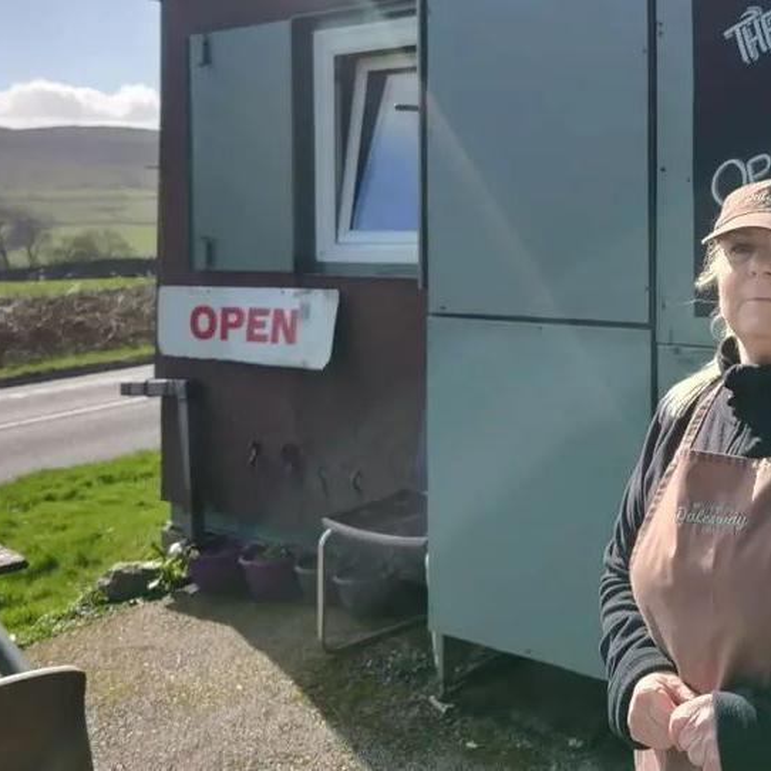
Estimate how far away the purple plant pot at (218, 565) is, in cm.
541.8
